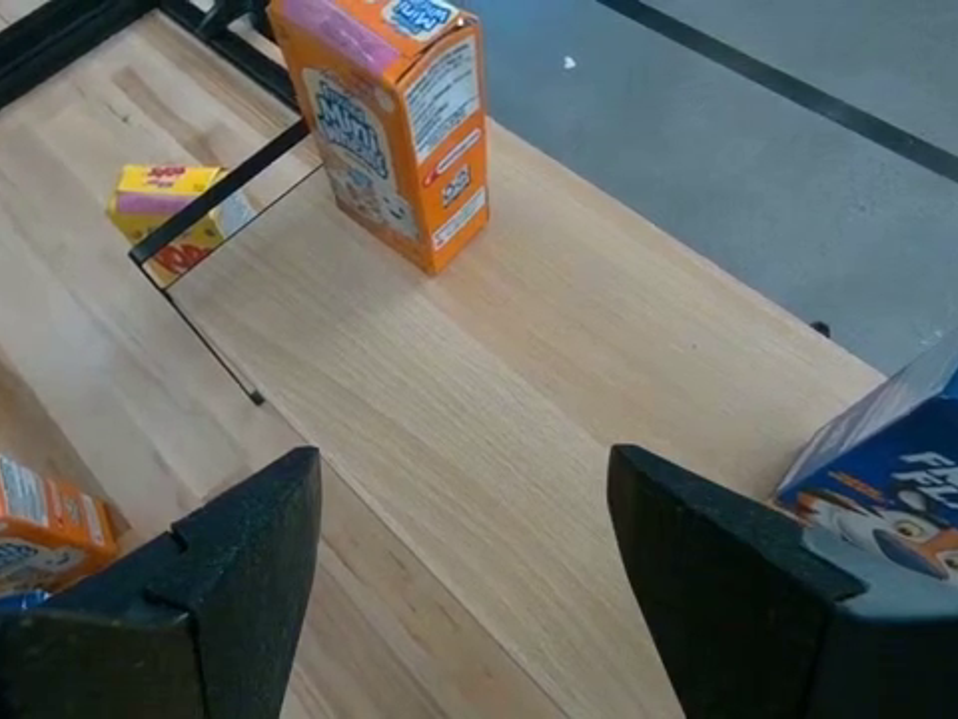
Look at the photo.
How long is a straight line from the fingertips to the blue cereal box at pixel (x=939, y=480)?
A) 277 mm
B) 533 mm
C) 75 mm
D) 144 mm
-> D
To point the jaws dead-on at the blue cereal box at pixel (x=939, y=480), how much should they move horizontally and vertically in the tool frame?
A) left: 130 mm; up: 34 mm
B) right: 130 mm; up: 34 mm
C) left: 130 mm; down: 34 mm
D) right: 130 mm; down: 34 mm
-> D
